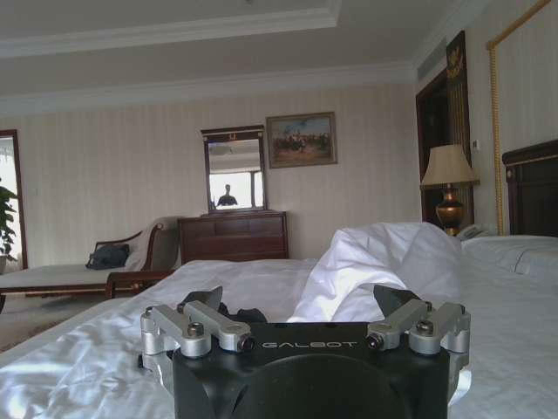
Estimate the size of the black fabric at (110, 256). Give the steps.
Real size ≈ 40.5 cm
Opposite edges: (89, 257), (128, 256)
Size in pixels = sqrt((128 - 89)^2 + (257 - 256)^2) = 39 px
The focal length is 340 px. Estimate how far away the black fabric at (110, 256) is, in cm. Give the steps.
Distance = focal length * real size / size in pixels = 340 * 40.5 / 39 = 353.1 cm
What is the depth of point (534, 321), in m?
0.960
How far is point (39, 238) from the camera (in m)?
4.206
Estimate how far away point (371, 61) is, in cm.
384.0
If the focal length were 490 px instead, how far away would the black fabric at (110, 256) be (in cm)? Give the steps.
Distance = focal length * real size / size in pixels = 490 * 40.5 / 39 = 508.8 cm
